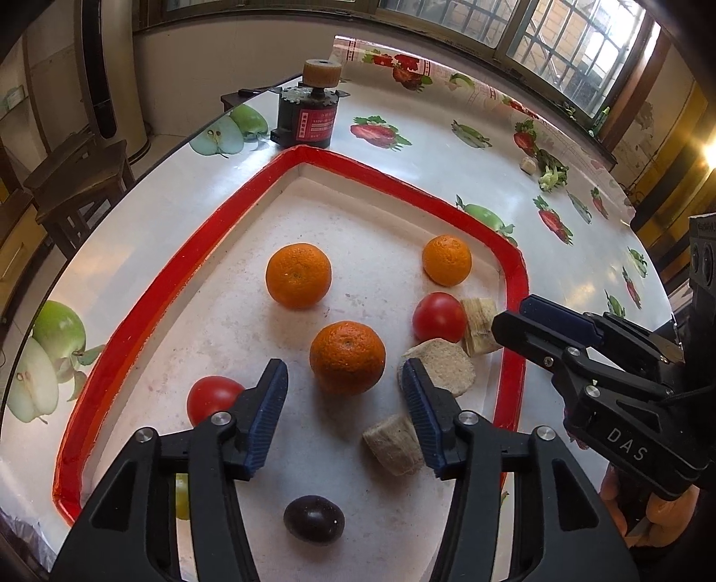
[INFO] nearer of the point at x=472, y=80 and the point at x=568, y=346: The point at x=568, y=346
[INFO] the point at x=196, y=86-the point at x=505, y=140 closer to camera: The point at x=505, y=140
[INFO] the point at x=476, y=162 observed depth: 31.5 centimetres
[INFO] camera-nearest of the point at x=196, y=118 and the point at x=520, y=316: The point at x=520, y=316
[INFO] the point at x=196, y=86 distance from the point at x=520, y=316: 179.9 centimetres
